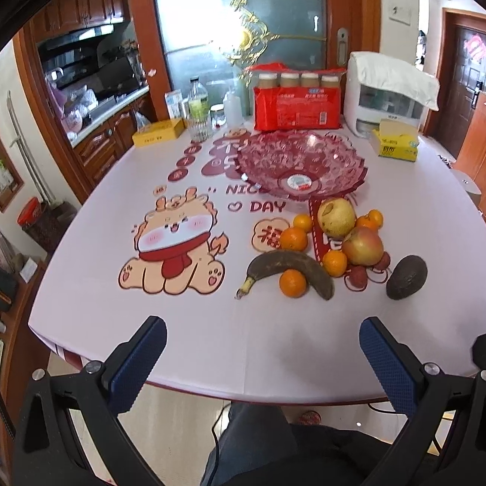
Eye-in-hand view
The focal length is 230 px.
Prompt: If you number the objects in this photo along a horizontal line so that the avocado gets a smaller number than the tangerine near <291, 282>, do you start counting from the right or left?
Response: right

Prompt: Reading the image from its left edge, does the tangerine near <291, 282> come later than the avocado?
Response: no

